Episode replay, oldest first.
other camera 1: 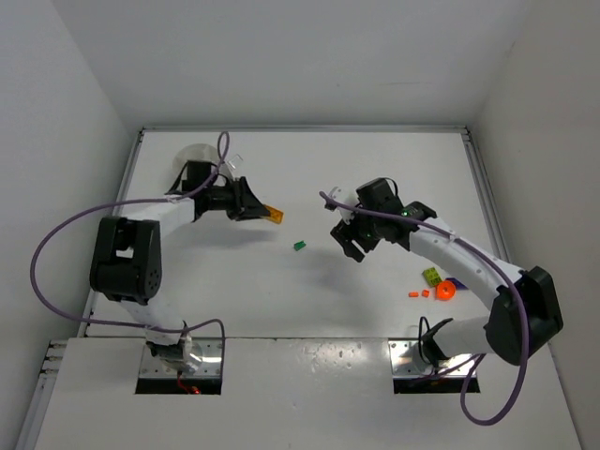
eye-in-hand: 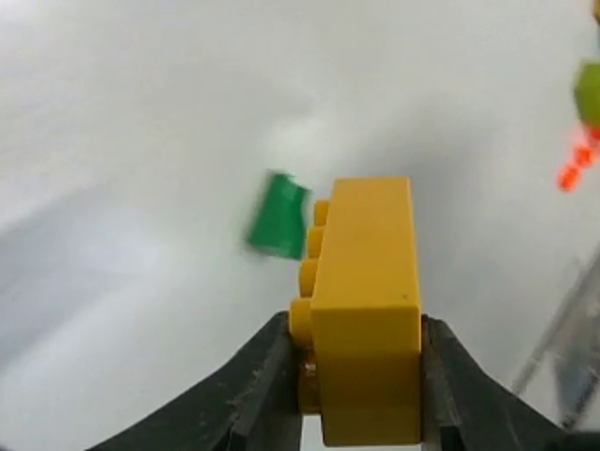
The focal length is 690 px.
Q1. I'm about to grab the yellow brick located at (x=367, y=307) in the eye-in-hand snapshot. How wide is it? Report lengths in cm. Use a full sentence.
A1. The yellow brick located at (x=367, y=307) in the eye-in-hand snapshot is roughly 1.9 cm across.

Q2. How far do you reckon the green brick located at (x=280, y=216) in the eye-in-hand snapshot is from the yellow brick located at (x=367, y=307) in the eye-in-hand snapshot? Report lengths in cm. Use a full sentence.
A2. A string stretched from the green brick located at (x=280, y=216) in the eye-in-hand snapshot to the yellow brick located at (x=367, y=307) in the eye-in-hand snapshot would measure 16.4 cm.

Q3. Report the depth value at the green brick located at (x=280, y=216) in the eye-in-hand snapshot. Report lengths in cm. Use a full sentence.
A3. The camera is separated from the green brick located at (x=280, y=216) in the eye-in-hand snapshot by 27.7 cm.

